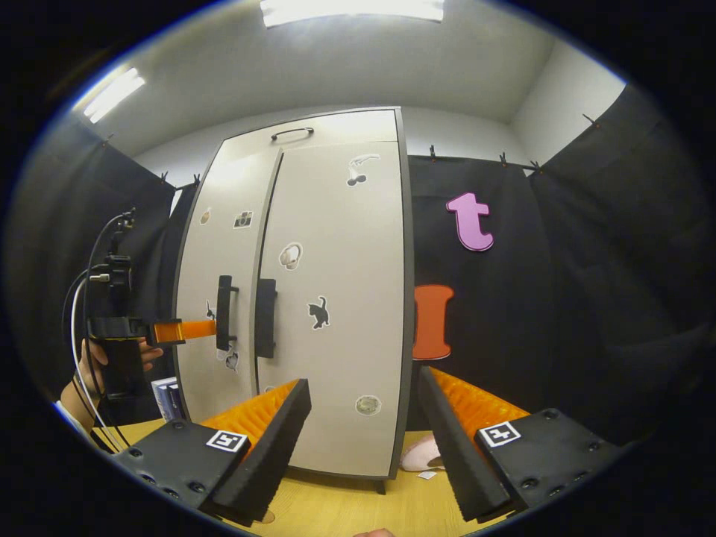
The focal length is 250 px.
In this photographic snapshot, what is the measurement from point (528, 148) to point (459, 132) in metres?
0.669

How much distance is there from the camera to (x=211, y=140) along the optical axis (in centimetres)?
180.4

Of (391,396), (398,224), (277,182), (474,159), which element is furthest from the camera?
(474,159)

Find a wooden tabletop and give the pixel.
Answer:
(342, 514)

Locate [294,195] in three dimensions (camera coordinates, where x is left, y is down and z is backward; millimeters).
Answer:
(136, -179, -477)

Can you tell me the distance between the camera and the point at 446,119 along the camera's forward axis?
165.8 cm

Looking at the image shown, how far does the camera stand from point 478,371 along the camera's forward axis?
2.562 feet

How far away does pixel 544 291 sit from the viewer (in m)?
0.761

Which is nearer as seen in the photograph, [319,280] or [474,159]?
[319,280]

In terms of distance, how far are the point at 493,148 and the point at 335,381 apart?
217.9cm

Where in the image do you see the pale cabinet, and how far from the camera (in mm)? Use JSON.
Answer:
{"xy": [327, 298], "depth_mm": 412}

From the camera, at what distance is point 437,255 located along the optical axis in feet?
3.002

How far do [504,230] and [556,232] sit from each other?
0.256 meters

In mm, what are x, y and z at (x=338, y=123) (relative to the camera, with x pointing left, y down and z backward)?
(53, -441, -530)

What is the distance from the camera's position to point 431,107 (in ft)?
5.637

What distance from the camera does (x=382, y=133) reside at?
49.6 cm

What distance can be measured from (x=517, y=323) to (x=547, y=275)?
26.5cm

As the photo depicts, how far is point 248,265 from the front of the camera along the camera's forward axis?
0.450 meters

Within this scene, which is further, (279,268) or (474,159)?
(474,159)
